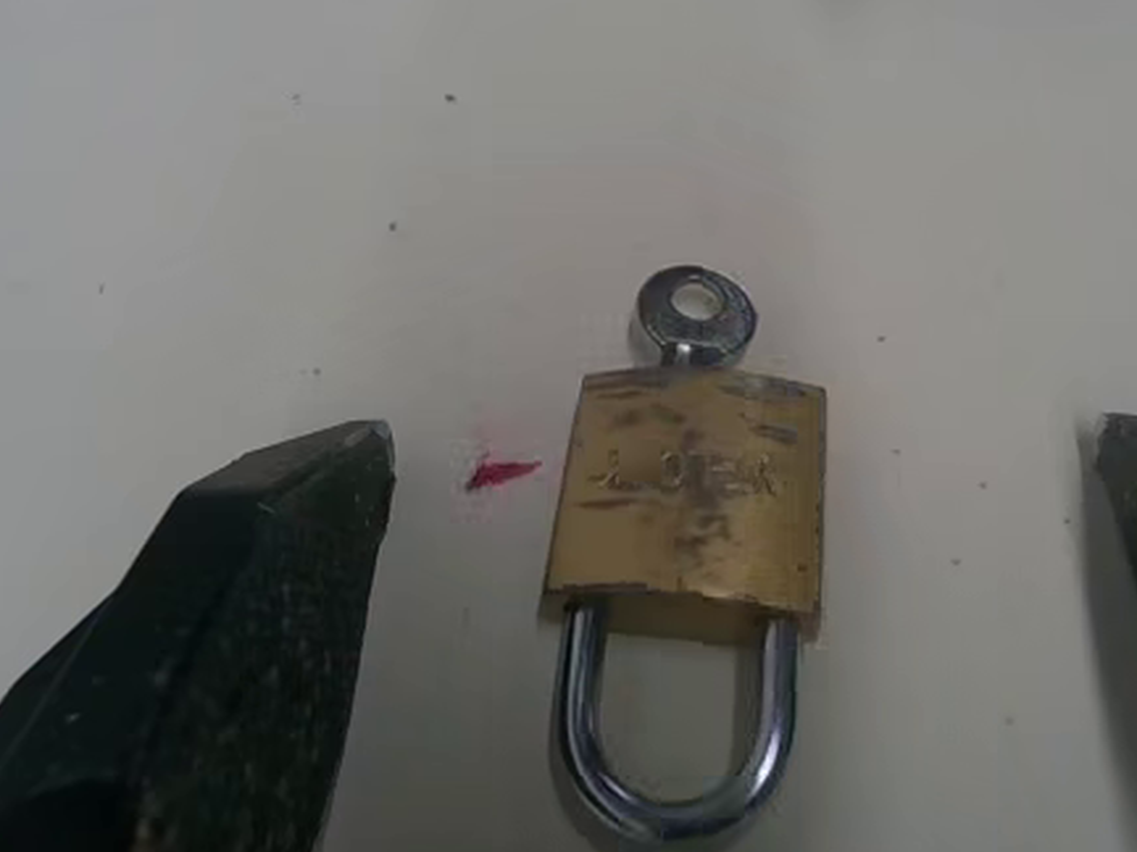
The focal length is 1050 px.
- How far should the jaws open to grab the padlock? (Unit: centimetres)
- 2.4 cm
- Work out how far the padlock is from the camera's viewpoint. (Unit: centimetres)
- 9.5 cm
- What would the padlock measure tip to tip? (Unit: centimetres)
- 5.7 cm
